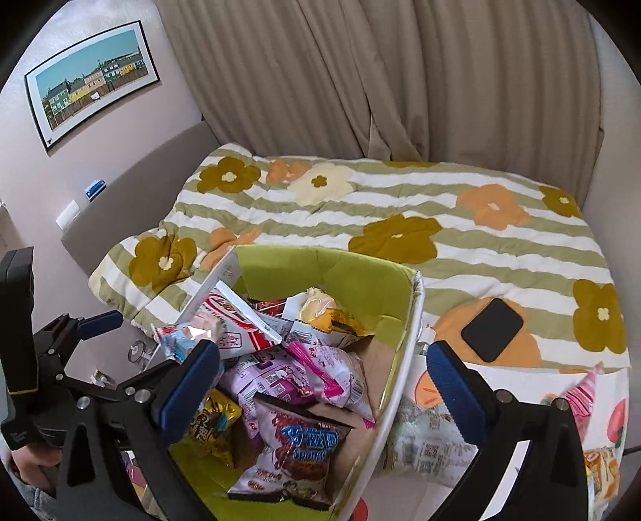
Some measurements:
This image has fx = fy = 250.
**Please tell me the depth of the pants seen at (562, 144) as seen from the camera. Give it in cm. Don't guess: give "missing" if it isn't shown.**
missing

**Guess how far pixel (193, 193) is from the lens. Give it in cm.**
96.2

**Quick check: how far is pixel (499, 115) from pixel (381, 433)? Give it in cm.**
125.0

**Nearer to camera: the striped flower quilt seen at (440, 225), or pixel (166, 142)? Don't guess: give "missing" if it isn't shown.**
striped flower quilt seen at (440, 225)

**From the camera's point of view, is the pink packet seen at (336, 373) or pixel (406, 71) farther away? Don't guess: give "missing" if it isn't shown.**
pixel (406, 71)

